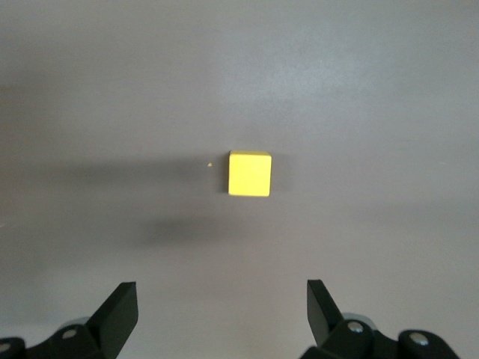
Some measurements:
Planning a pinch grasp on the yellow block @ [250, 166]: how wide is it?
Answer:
Roughly 48 mm.
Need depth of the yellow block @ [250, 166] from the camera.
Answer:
About 335 mm from the camera.
